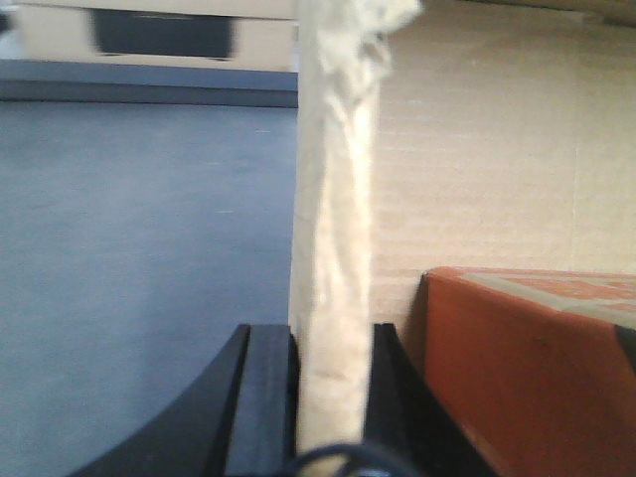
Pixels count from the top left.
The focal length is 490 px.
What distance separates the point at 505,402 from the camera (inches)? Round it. roughly 6 in
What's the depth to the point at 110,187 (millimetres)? roughly 707 mm
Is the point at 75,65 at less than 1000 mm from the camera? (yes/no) yes
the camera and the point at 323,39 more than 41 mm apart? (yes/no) yes
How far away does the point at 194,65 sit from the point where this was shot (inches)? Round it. roughly 33 in
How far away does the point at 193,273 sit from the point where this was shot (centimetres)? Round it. roughly 60 cm
